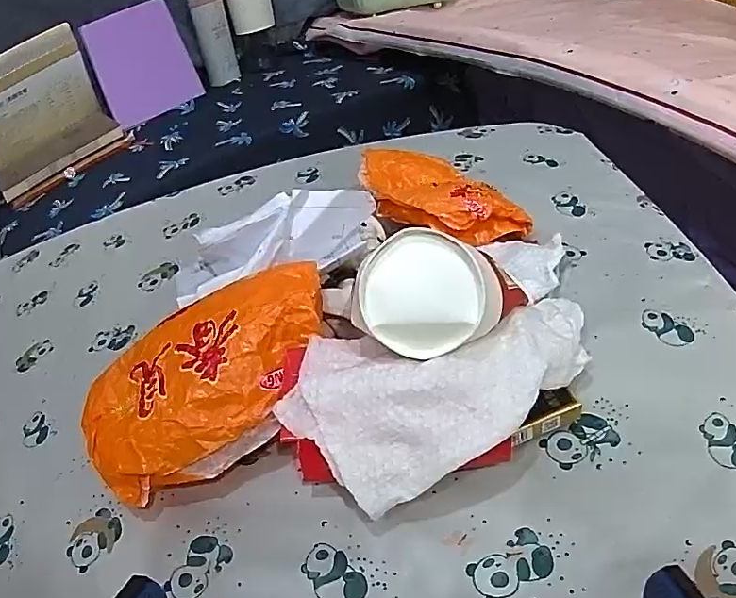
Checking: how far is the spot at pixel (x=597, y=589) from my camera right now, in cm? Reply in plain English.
The estimated depth of the spot at pixel (x=597, y=589) from the camera is 19.1 cm.
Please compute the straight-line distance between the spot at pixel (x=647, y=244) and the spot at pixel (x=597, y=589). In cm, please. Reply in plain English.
The vector from the spot at pixel (x=647, y=244) to the spot at pixel (x=597, y=589) has a length of 24.7 cm.
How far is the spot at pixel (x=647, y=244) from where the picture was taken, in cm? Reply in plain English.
Relative to the camera, the spot at pixel (x=647, y=244) sits at a depth of 36.0 cm.
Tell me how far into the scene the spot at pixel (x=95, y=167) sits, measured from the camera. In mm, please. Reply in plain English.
Relative to the camera, the spot at pixel (x=95, y=167) sits at a depth of 783 mm.
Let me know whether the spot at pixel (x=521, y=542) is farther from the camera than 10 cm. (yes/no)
Yes
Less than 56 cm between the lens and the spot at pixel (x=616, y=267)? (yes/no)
Yes
